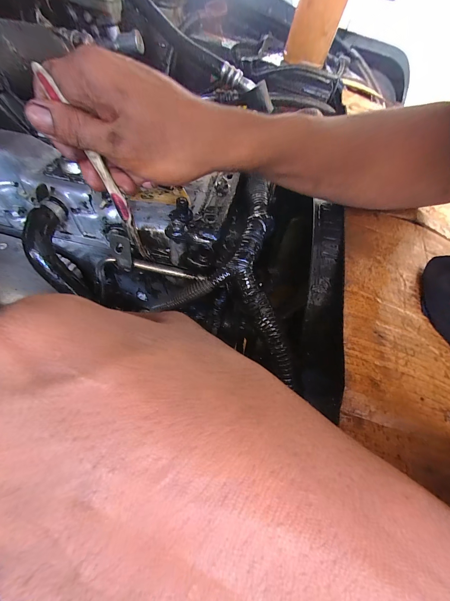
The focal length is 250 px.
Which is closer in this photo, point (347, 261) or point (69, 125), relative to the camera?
point (69, 125)

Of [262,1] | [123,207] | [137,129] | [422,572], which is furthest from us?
[262,1]

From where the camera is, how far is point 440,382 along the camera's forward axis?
17.4 cm

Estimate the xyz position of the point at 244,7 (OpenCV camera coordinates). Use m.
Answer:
(0.050, -0.756, 0.646)

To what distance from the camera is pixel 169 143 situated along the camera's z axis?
17.1 cm

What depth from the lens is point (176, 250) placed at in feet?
0.816

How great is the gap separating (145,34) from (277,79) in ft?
0.980

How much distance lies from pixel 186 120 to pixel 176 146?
1.7 cm

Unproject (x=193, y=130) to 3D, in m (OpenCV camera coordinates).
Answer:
(-0.022, -0.117, 0.172)

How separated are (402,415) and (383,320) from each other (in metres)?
0.072

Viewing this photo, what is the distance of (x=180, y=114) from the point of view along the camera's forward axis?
0.168m

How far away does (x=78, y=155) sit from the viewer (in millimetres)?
193

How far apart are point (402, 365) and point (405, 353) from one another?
0.012 metres

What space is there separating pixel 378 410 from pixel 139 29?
809 mm

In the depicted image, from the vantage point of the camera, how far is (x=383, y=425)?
0.150 m

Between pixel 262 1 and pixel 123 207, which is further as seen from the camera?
pixel 262 1

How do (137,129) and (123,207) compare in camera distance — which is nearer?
(137,129)

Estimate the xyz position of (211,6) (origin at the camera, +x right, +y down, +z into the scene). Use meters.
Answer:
(-0.030, -0.623, 0.531)

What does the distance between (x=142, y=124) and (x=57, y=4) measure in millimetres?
590

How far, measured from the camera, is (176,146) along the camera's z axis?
6.83 inches

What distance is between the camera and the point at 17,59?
278 millimetres

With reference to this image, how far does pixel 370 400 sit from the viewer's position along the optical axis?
157mm

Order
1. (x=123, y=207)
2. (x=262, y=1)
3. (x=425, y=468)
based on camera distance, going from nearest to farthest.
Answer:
(x=425, y=468) → (x=123, y=207) → (x=262, y=1)
